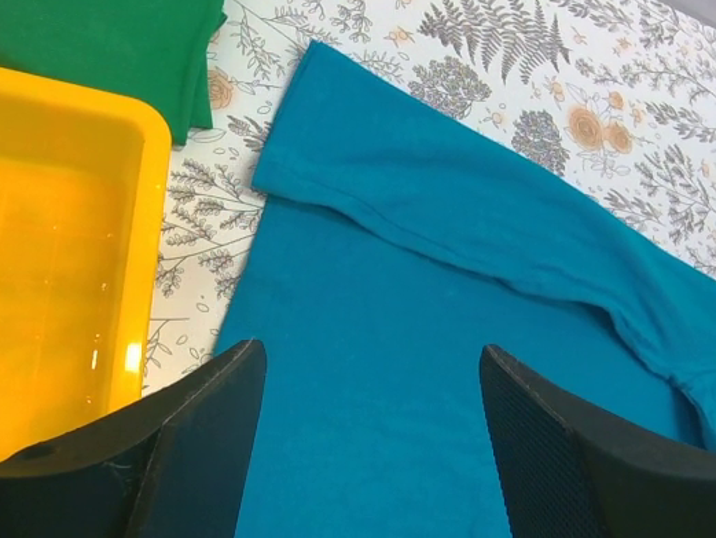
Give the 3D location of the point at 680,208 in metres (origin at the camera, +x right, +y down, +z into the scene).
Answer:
(0.302, -0.057, 0.494)

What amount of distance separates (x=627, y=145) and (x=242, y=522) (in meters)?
0.440

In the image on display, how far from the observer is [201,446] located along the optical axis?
0.321 ft

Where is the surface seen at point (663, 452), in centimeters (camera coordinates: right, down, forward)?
(4.3, 2.5, 7.2)

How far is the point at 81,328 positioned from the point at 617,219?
1.294ft

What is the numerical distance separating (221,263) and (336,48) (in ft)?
0.571

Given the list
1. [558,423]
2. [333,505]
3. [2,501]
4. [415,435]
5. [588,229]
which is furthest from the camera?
[588,229]

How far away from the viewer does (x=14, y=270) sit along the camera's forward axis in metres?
0.263

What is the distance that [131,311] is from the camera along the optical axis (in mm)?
229

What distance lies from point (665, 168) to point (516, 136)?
0.179m

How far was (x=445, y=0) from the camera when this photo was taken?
16.94 inches

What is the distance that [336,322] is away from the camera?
325 mm

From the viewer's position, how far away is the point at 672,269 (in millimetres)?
454

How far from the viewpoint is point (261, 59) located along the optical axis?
1.146ft

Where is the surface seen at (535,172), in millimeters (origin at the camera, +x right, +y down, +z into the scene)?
(136, -73, 411)

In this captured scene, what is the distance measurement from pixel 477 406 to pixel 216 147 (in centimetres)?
23.1

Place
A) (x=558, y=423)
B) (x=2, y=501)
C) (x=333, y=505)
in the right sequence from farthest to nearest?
(x=333, y=505) → (x=558, y=423) → (x=2, y=501)

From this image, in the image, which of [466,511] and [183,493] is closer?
[183,493]

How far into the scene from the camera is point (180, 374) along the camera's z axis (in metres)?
0.284

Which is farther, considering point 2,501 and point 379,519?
point 379,519

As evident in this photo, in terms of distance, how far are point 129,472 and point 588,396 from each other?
0.386 m

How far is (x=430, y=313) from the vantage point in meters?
0.353

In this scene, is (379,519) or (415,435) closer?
(379,519)
